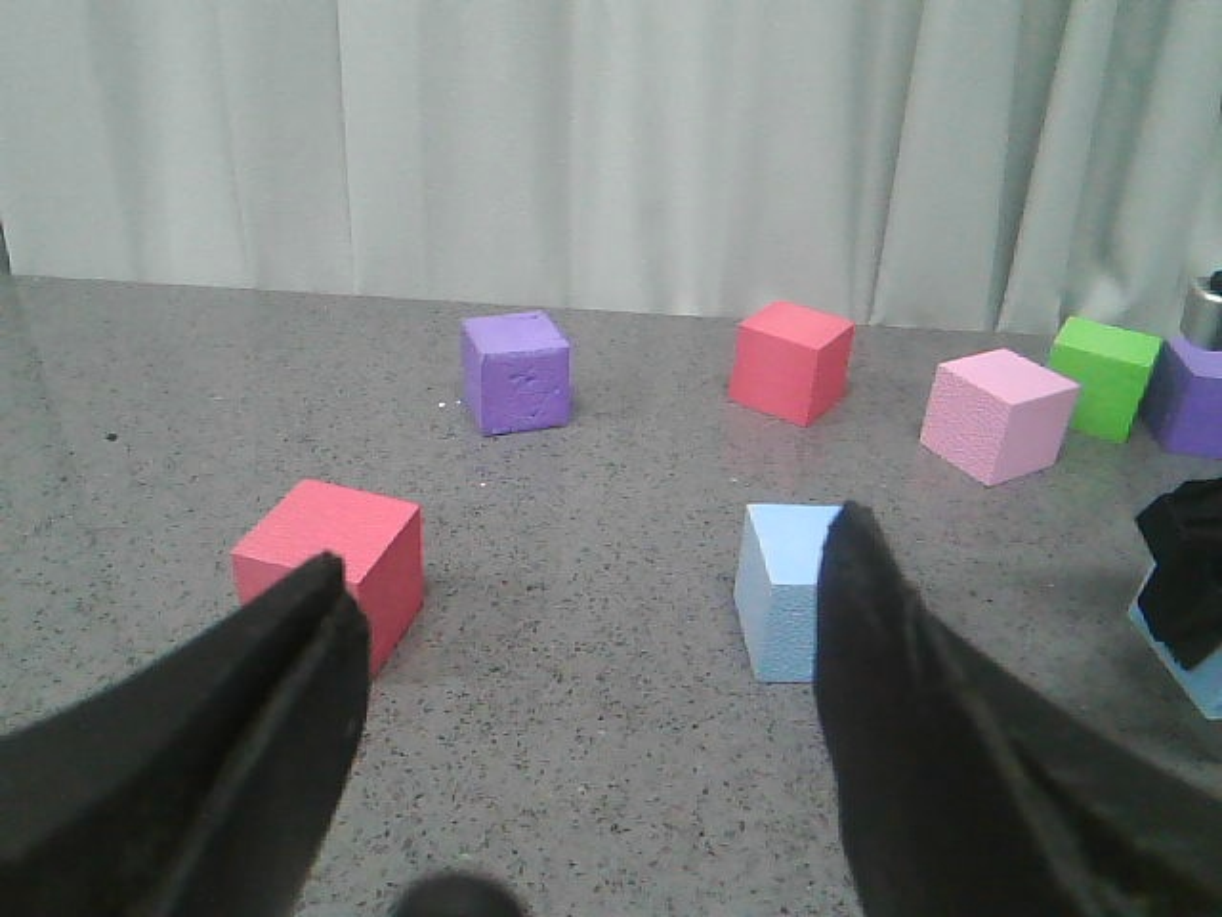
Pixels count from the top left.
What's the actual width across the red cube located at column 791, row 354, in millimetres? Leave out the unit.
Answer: 80
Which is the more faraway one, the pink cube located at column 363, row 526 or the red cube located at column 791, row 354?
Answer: red cube
